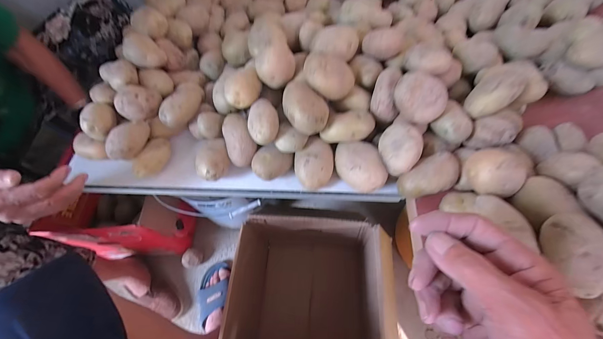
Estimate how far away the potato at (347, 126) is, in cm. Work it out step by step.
Edges: (319, 133), (375, 127)
Physical span ~ 8.2 cm
Span in pixels = sqrt((375 - 319)**2 + (133 - 127)**2) = 56 px
Focal length ~ 270 px
Distance from the camera = focal length * physical span / span in pixels = 270 * 8.2 / 56 = 39.5 cm
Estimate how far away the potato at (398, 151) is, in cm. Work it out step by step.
Edges: (398, 120), (398, 176)
Physical span ~ 7.7 cm
Span in pixels = 176 - 120 = 56 px
Distance from the camera = focal length * physical span / span in pixels = 270 * 7.7 / 56 = 37.1 cm
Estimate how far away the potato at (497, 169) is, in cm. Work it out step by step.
Edges: (462, 171), (532, 171)
Physical span ~ 8.4 cm
Span in pixels = 532 - 462 = 70 px
Distance from the camera = focal length * physical span / span in pixels = 270 * 8.4 / 70 = 32.4 cm
